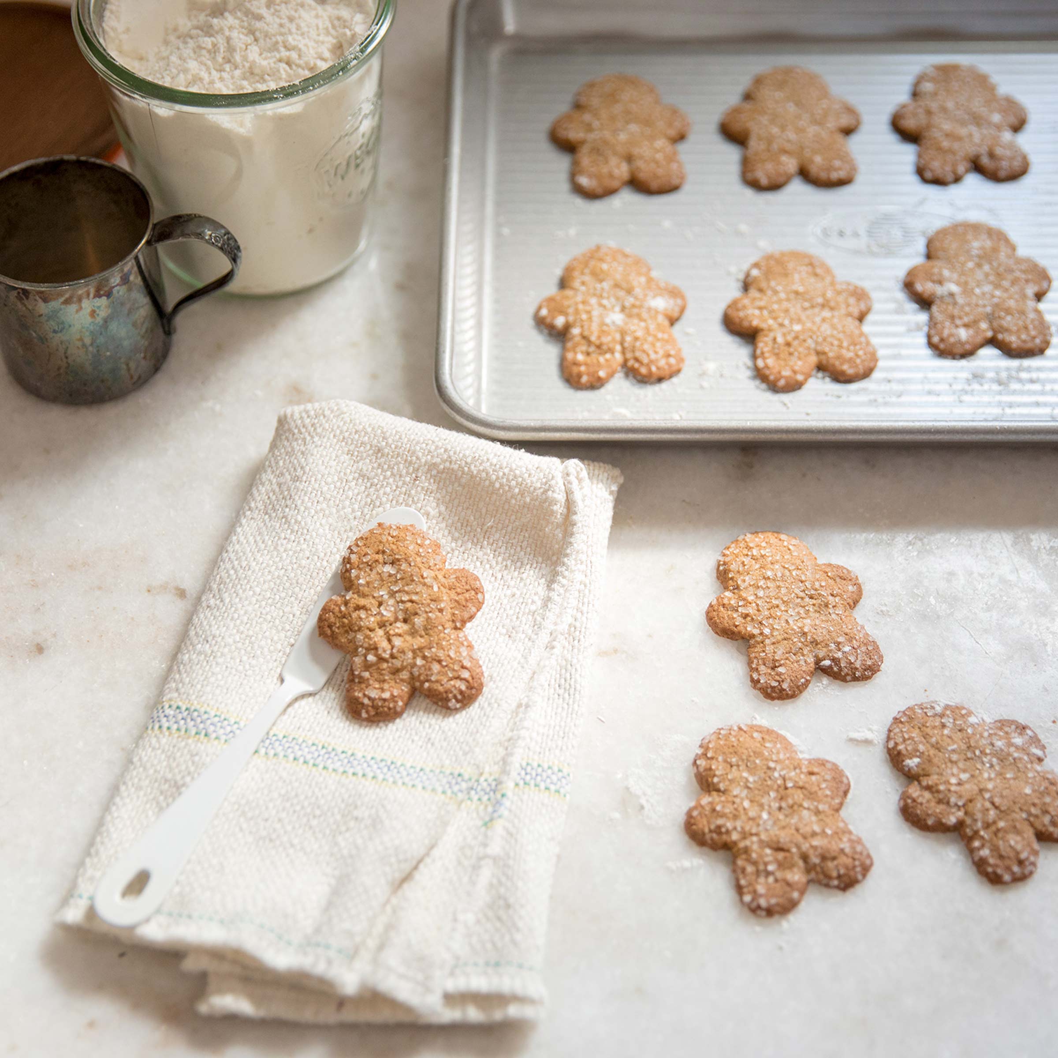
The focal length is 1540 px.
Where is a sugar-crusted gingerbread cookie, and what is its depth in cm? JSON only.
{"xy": [403, 623], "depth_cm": 54.6}
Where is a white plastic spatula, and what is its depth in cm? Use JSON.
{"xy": [219, 776], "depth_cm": 51.8}
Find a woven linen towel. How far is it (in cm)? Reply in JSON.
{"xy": [397, 795], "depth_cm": 52.3}
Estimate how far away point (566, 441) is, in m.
0.610
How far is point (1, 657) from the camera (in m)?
0.570
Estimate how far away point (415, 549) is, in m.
0.559
